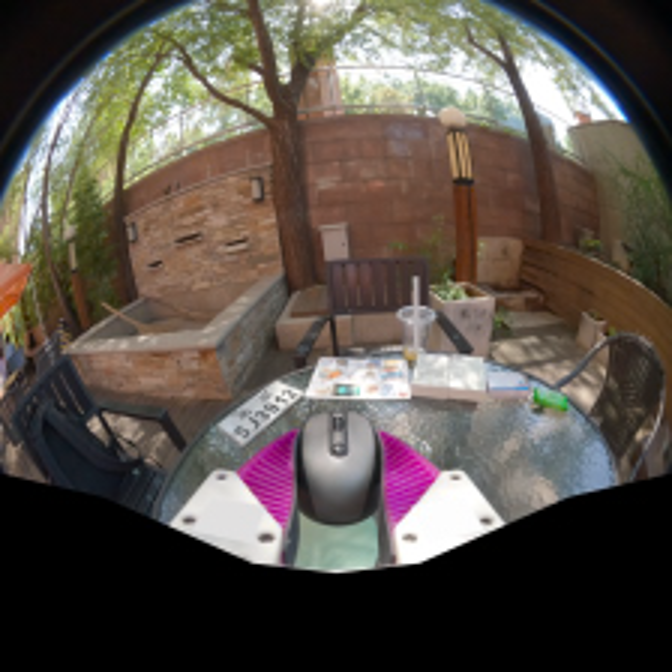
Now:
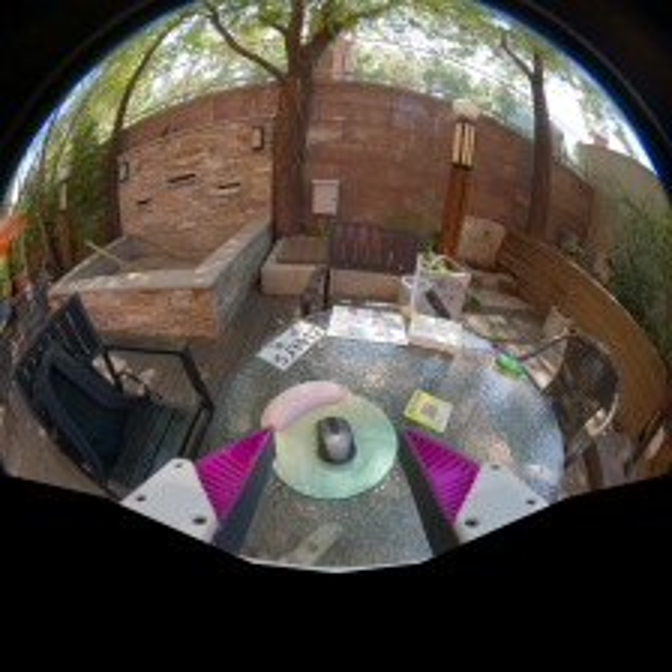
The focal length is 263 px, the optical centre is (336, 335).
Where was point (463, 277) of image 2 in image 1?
[486, 301]
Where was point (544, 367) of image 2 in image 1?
[586, 382]
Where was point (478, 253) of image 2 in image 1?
[500, 274]
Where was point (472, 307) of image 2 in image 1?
[502, 333]
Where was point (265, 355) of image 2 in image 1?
[226, 425]
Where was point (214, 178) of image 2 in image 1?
[221, 235]
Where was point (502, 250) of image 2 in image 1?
[523, 265]
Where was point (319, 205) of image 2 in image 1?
[330, 252]
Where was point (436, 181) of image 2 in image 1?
[444, 206]
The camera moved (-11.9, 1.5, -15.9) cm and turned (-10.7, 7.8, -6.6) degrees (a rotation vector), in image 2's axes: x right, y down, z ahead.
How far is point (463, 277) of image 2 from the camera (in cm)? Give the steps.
Match in image 1: (486, 301)
Lens distortion: too large to triangulate
Depth ≈ 182.8 cm
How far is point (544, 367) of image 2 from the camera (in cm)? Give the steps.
Match in image 1: (586, 382)
Lens distortion: too large to triangulate
Depth ≈ 178.9 cm
